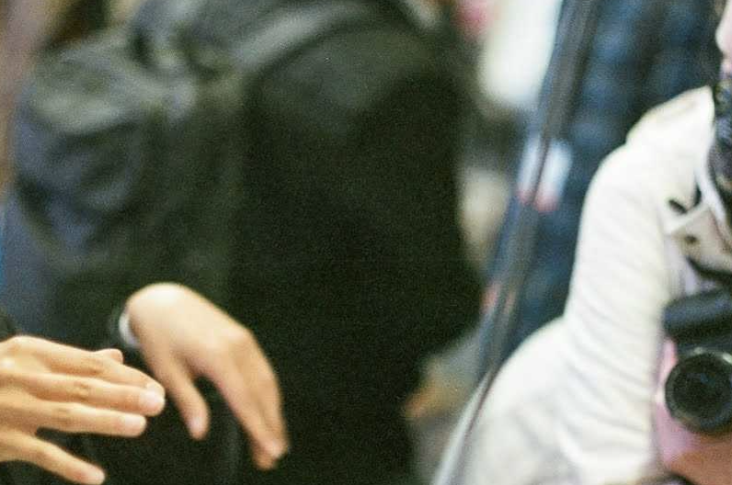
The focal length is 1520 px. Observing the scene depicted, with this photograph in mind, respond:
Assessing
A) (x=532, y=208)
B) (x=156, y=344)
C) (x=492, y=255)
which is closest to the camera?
(x=532, y=208)

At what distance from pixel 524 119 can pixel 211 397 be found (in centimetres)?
71

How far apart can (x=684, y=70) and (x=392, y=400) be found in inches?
29.2

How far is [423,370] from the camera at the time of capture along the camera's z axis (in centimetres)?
238

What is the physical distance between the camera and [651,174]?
2.33 meters

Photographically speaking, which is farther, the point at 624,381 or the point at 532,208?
the point at 624,381

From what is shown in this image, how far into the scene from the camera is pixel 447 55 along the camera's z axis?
2.39 m

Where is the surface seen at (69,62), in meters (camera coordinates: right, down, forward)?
(-0.39, -0.24, 2.03)

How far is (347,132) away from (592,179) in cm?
47

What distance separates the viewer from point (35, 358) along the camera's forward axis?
1919 millimetres

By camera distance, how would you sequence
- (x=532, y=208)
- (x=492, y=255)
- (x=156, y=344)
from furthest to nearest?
1. (x=492, y=255)
2. (x=156, y=344)
3. (x=532, y=208)

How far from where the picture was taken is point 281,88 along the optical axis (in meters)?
2.23

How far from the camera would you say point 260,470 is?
2187mm

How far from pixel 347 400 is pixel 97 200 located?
508 millimetres

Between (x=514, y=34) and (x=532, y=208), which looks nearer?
(x=532, y=208)

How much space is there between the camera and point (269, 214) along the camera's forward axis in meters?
2.23

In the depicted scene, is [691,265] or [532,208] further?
[691,265]

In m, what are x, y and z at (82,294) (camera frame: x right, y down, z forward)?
(-0.38, 0.07, 2.03)

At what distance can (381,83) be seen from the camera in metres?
2.31

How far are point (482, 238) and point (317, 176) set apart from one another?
1.02ft

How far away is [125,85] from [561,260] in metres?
0.81

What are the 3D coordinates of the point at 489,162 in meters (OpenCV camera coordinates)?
(0.20, -0.13, 2.42)

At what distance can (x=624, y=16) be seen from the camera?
2.62 meters
